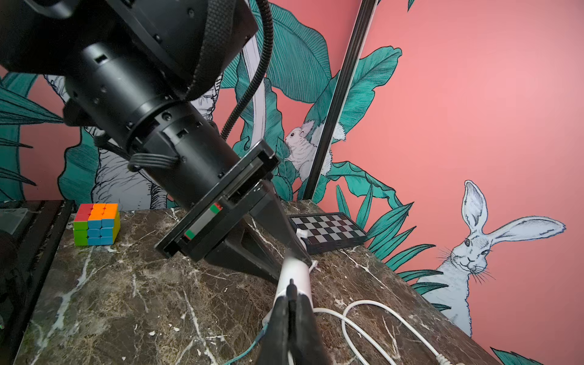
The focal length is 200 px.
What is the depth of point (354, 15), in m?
0.65
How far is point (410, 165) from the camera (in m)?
0.58
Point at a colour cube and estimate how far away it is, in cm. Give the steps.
Position in the image: (96, 223)
Endpoints: (96, 203), (97, 244)
Size in pixels = √((97 - 96)² + (244 - 203)²) = 41 px
Real size ≈ 7.4 cm
Depth = focal length · real size / size in pixels = 200 · 7.4 / 41 = 36.1 cm
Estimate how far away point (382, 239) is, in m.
0.65
